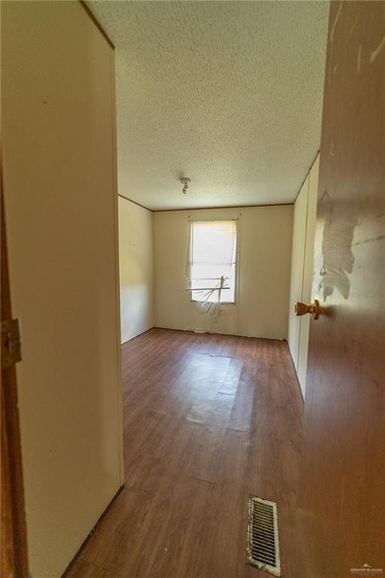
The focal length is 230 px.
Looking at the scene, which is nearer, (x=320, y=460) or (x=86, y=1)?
(x=320, y=460)

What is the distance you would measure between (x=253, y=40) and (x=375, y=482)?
1.69 metres

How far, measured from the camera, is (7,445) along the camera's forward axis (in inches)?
19.2

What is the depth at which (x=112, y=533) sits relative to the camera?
1122 millimetres

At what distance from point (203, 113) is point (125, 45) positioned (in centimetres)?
63

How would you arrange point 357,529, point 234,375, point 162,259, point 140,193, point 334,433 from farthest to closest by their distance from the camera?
point 162,259 > point 140,193 > point 234,375 > point 334,433 > point 357,529

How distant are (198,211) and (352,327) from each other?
4.18 meters

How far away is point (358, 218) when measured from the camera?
1.82 ft

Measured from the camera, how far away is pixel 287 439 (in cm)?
176

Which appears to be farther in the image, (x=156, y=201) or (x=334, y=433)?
(x=156, y=201)

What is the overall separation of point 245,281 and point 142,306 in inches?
80.6

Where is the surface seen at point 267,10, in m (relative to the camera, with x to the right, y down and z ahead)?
(0.32, -1.18, 0.97)

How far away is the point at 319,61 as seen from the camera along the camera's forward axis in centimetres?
119

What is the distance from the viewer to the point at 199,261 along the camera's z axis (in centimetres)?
453

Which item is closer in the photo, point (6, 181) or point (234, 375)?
point (6, 181)

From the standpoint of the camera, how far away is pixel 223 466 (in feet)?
4.97

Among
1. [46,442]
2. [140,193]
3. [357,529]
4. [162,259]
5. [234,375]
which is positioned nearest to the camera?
[357,529]

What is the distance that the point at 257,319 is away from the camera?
430cm

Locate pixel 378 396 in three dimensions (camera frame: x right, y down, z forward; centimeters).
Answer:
(35, 20, 43)

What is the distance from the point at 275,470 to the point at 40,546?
1304 millimetres

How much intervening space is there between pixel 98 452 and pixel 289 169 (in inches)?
118

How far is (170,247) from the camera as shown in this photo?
15.3 ft

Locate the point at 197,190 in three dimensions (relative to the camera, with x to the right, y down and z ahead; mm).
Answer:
(70, -1425, 3283)
